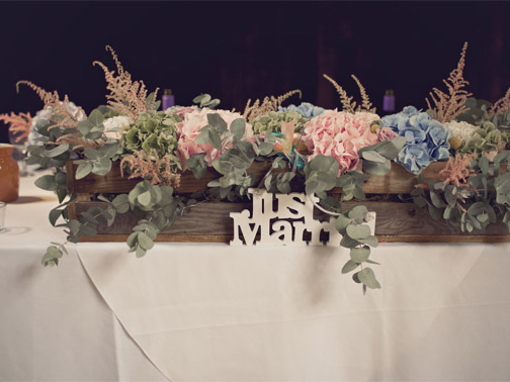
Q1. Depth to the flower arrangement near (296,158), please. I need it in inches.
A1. around 45.0 in

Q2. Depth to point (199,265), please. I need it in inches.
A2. around 47.1 in

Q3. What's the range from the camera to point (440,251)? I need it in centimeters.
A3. around 121.8 cm

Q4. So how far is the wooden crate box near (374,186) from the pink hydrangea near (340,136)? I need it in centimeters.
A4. around 14.7 cm

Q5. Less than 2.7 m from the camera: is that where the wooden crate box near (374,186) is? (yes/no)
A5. yes

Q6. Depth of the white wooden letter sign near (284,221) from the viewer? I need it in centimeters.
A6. around 120.0 cm

